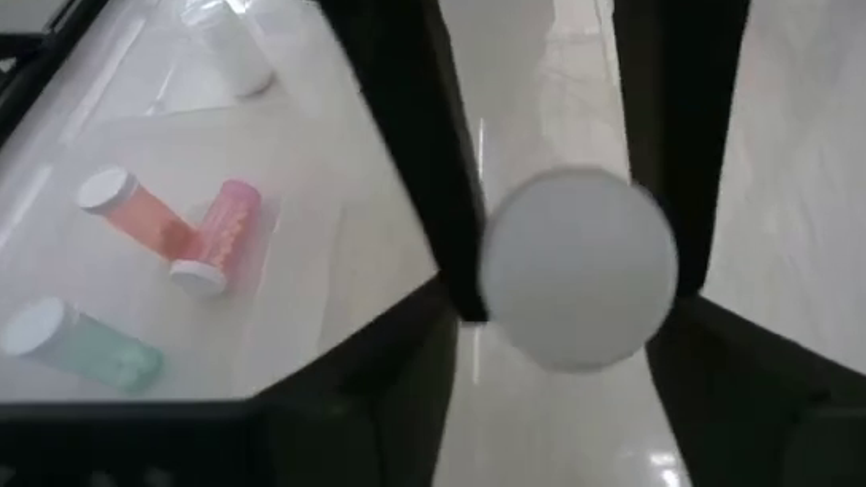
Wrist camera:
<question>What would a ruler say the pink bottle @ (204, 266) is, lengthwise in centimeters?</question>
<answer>It measures roughly 7cm.</answer>
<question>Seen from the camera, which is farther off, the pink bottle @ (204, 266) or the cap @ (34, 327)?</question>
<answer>The pink bottle.</answer>
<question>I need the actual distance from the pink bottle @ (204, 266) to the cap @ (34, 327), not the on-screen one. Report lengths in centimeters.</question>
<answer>Roughly 7cm.</answer>
